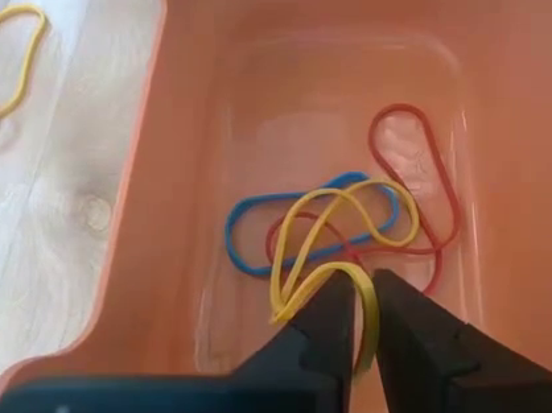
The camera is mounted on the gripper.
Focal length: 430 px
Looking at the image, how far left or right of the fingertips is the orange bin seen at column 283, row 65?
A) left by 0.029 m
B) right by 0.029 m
A
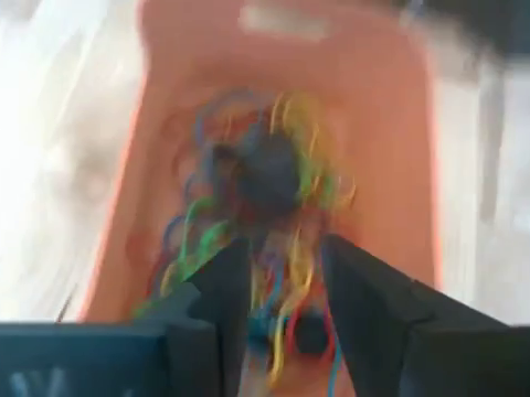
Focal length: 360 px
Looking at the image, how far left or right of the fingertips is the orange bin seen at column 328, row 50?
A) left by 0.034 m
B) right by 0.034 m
B
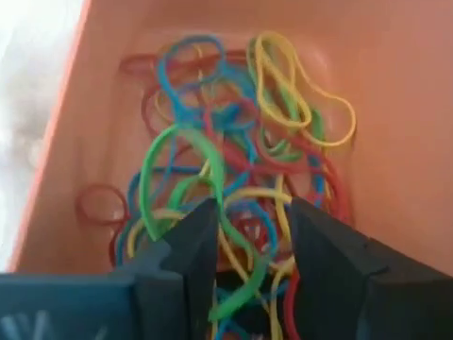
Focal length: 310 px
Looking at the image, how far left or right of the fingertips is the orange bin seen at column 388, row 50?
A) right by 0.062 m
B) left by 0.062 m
A
